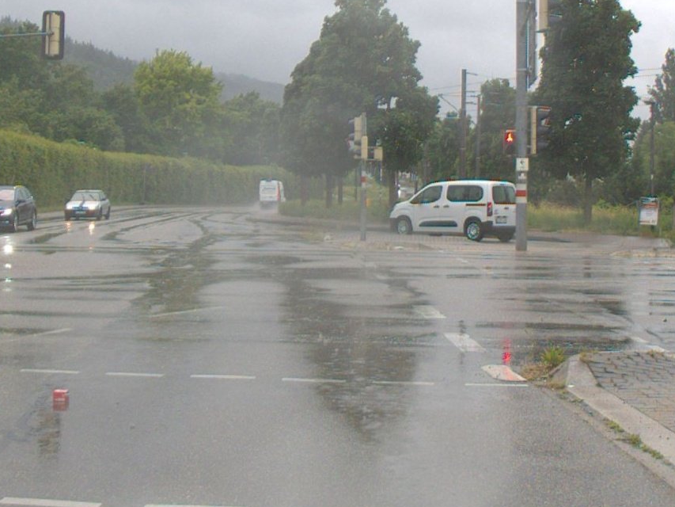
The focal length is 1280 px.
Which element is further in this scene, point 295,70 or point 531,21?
point 295,70

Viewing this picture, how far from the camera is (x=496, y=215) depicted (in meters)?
39.1

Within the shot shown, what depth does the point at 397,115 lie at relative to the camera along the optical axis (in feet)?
170

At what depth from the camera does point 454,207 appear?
4004 centimetres

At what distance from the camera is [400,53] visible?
52.5m

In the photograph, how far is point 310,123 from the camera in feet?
175

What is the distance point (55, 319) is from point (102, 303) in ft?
7.01

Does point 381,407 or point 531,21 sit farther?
point 531,21

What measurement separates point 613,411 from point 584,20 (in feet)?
123

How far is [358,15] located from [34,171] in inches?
1070

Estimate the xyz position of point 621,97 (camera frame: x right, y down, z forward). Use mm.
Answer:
(10002, -5255, 45302)

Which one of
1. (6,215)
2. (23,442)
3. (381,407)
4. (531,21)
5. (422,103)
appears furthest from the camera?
(422,103)

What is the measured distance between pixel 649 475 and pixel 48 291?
12.0 metres

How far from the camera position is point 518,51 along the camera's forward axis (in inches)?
1254

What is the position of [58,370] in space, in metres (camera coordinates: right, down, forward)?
(-2.24, 0.90, 10.28)

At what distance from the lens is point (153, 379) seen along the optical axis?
9.79 metres

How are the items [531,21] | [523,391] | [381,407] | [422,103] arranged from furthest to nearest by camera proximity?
[422,103]
[531,21]
[523,391]
[381,407]

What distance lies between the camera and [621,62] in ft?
149

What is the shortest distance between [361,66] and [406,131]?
3278 millimetres

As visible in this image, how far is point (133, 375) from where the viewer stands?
33.2ft

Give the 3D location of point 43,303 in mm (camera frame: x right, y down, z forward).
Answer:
(-3655, 598, 15770)

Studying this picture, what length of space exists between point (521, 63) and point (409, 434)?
81.7 feet

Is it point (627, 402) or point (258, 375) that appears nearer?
point (627, 402)
